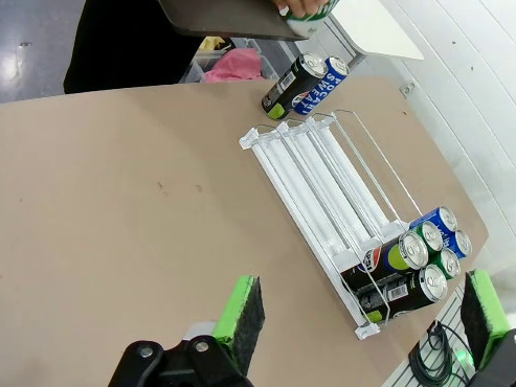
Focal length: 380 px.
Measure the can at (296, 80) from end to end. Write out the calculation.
Real size ≈ 13.9 cm
Edges: (266, 111), (320, 57)
Apparent size = √((320 - 266)² + (111 - 57)²) = 76 px
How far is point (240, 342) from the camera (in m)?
0.108
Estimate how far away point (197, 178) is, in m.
0.533
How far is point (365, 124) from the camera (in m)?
0.903
